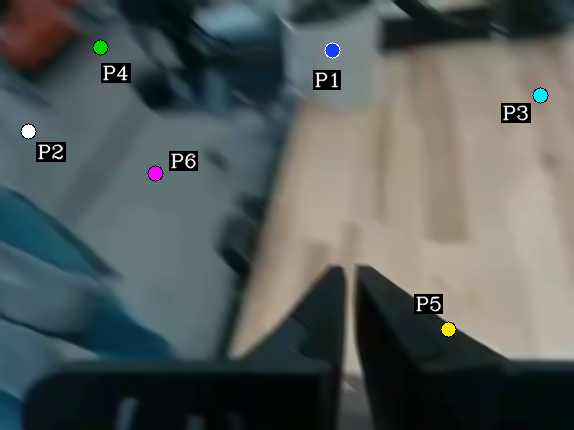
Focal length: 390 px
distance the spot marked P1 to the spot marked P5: 0.502 m
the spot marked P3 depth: 0.511 m
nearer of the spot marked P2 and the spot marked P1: The spot marked P1
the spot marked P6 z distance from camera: 1.939 m
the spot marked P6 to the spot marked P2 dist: 1.202 m
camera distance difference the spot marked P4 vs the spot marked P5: 3.229 m
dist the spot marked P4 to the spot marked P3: 3.573 m
